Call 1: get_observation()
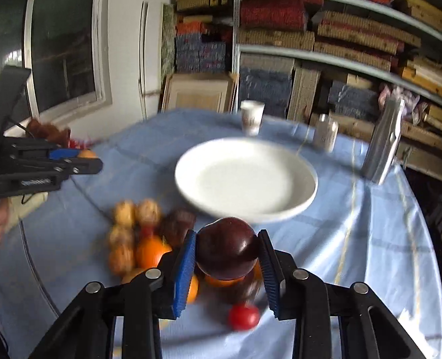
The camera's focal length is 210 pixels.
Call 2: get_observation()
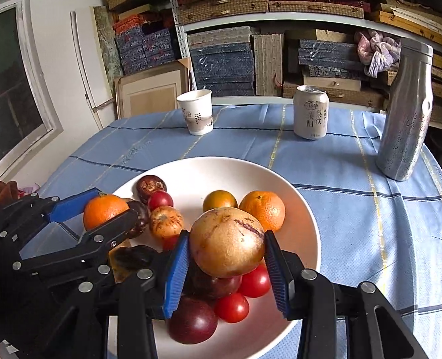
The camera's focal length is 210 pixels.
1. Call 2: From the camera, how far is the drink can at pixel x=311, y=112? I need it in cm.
31.0
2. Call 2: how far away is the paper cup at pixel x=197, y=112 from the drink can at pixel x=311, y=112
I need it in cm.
21.4
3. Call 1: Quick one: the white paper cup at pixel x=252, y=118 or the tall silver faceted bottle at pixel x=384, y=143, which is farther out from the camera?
white paper cup
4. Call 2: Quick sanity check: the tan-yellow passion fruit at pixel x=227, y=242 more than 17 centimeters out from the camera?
no
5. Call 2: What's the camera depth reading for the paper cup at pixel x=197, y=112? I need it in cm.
39.0
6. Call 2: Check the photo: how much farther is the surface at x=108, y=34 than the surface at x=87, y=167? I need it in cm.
72.2
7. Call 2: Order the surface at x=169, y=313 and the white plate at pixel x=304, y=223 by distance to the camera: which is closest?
surface at x=169, y=313
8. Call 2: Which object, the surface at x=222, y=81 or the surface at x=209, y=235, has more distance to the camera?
surface at x=222, y=81
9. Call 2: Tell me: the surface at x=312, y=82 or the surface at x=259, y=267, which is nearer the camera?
surface at x=259, y=267
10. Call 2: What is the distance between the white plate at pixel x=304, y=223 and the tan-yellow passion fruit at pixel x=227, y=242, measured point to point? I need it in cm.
10.6
